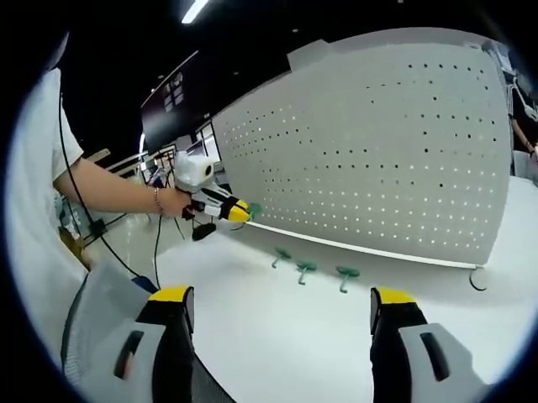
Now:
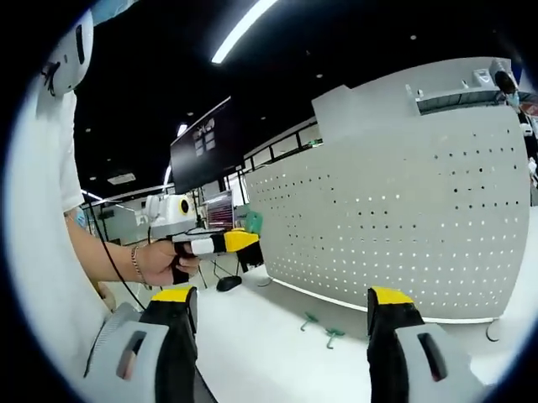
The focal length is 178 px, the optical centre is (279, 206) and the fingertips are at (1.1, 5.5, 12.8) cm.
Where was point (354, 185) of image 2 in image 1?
[327, 126]
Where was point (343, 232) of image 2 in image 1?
[320, 174]
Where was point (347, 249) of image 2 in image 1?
[324, 191]
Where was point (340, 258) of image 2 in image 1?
[317, 200]
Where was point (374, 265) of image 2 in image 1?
[353, 208]
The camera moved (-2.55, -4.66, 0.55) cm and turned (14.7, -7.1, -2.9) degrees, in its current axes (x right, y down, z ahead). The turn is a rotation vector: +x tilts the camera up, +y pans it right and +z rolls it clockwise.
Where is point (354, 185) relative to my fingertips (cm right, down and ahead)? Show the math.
In image 1: (327, 126)
Lens distortion: too large to triangulate
Depth by eye ≈ 30.1 cm
Right of the camera ≈ 13.5 cm
Down from the camera ≈ -3.7 cm
From the fingertips = (right, down, depth) − fingertips = (13.5, -3.7, 30.1) − (1.1, 5.5, 12.8) = (12.4, -9.2, 17.3) cm
Between the fingers? no
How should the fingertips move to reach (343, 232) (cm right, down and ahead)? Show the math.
In image 1: (320, 174)
Lens distortion: too large to triangulate
Depth by eye ≈ 34.0 cm
Right of the camera ≈ 12.9 cm
Down from the camera ≈ 5.3 cm
From the fingertips = (right, down, depth) − fingertips = (12.9, 5.3, 34.0) − (1.1, 5.5, 12.8) = (11.8, -0.2, 21.2) cm
Between the fingers? no
